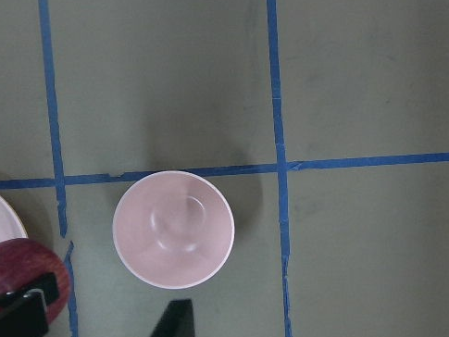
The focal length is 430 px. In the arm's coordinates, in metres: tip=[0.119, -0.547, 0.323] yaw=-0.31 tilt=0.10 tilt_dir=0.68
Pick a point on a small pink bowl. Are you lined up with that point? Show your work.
Small pink bowl: at (173, 220)
Spot straight below the gripper: (288, 197)
Gap right in the picture: about -0.130 m
Gap up in the picture: about -0.023 m
Picture right, in the arm's axes = (cos(yaw), sin(yaw)) = (cos(-0.31), sin(-0.31)) = (0.952, -0.305)
Picture up, in the arm's axes = (-sin(yaw), cos(yaw)) = (0.305, 0.952)
Move = gap right * picture right + gap up * picture up = -0.130 * (0.952, -0.305) + (-0.023) * (0.305, 0.952) = (-0.131, 0.018) m
Target = tip + move = (0.119, -0.547) + (-0.131, 0.018) = (-0.012, -0.529) m
Distance to move = sqrt((-0.131)^2 + 0.018^2) = 0.132 m
Lined up (within 0.02 m)? 0.132 >= 0.02, so no
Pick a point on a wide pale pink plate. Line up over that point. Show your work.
Wide pale pink plate: at (6, 225)
Spot straight below the gripper: (288, 197)
Gap right in the picture: about -0.308 m
Gap up in the picture: about -0.020 m
Picture right, in the arm's axes = (cos(yaw), sin(yaw)) = (cos(-0.31), sin(-0.31)) = (0.952, -0.305)
Picture up, in the arm's axes = (-sin(yaw), cos(yaw)) = (0.305, 0.952)
Move = gap right * picture right + gap up * picture up = -0.308 * (0.952, -0.305) + (-0.020) * (0.305, 0.952) = (-0.299, 0.075) m
Target = tip + move = (0.119, -0.547) + (-0.299, 0.075) = (-0.180, -0.472) m
Distance to move = sqrt((-0.299)^2 + 0.075^2) = 0.308 m
Lined up already (within 0.02 m)? 0.308 >= 0.02, so no
